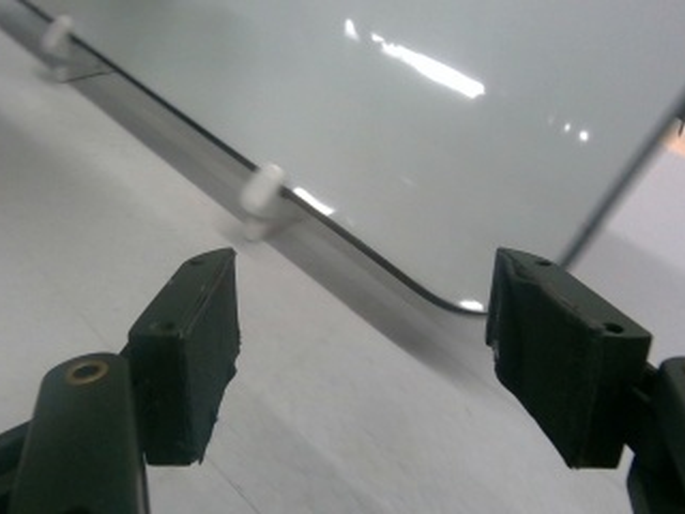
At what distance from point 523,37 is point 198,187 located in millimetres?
156

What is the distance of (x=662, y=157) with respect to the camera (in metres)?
0.352

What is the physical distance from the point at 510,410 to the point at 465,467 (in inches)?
1.27

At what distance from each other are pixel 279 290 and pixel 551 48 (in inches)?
5.37

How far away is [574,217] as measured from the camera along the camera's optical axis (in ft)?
0.527

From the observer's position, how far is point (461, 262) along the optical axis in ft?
0.562

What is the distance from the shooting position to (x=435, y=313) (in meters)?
0.204

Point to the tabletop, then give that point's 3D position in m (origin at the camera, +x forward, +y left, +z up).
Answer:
[31,234], at (0.188, 0.130, 0.009)

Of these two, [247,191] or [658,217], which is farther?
[658,217]

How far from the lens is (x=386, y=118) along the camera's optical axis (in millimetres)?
185

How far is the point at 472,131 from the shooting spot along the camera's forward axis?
0.569 ft

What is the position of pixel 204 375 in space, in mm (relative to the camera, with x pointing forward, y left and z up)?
(76, 23, -20)

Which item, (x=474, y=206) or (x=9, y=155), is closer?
(x=474, y=206)

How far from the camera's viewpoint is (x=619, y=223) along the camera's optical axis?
0.281 m

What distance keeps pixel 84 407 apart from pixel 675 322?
0.862ft

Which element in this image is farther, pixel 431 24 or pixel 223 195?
pixel 223 195

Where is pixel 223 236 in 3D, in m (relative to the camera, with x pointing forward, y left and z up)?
(0.210, 0.054, 0.009)

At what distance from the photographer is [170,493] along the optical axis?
135 mm
